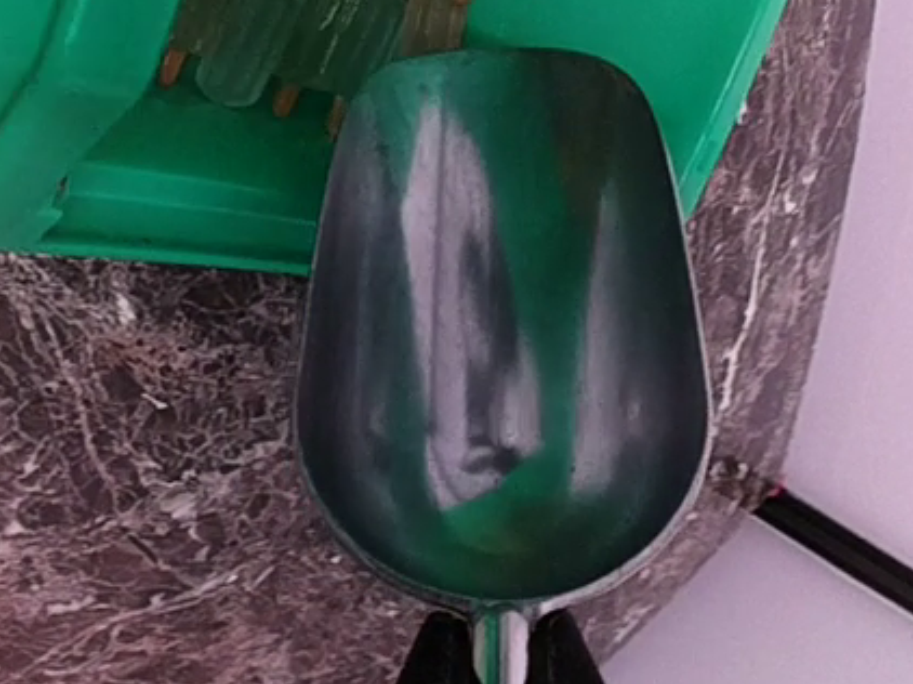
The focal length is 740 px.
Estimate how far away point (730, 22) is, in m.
0.14
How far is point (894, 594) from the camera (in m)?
0.62
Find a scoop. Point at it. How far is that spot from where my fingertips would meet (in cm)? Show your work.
Where the fingertips would meet: pixel (497, 641), depth ≈ 9.4 cm
Scoop: pixel (503, 410), depth ≈ 9.7 cm
Forward = object depth - fingertip depth = 9.7 - 9.4 = 0.3 cm
Right of the fingertips ≈ 0.1 cm
Down from the fingertips ≈ -3.3 cm
Straight-line distance = √(forward² + right² + down²) = √(0.3² + 0.1² + (-3.3)²) = 3.3 cm
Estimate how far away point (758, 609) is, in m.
0.65
